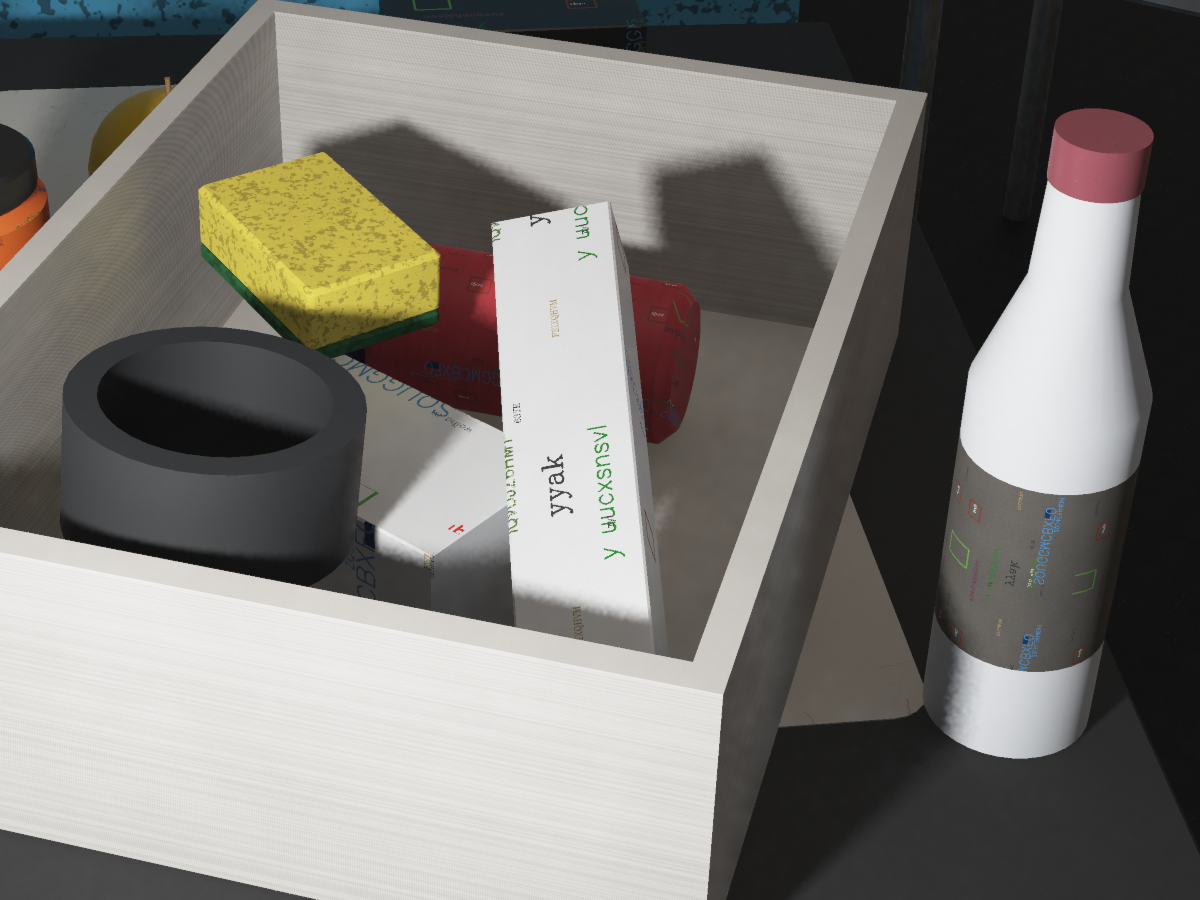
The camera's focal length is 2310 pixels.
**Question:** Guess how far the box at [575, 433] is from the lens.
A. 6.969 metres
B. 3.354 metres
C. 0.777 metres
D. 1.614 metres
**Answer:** C. 0.777 metres

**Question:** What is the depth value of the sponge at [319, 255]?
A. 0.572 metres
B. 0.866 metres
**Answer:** B. 0.866 metres

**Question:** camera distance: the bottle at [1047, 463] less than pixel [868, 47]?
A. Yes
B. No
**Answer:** A. Yes

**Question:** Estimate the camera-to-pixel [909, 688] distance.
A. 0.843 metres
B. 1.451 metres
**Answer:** A. 0.843 metres

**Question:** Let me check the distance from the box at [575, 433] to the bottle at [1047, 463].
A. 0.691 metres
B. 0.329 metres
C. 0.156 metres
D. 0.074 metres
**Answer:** C. 0.156 metres

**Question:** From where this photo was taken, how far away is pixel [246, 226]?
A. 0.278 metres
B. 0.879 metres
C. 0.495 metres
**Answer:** B. 0.879 metres

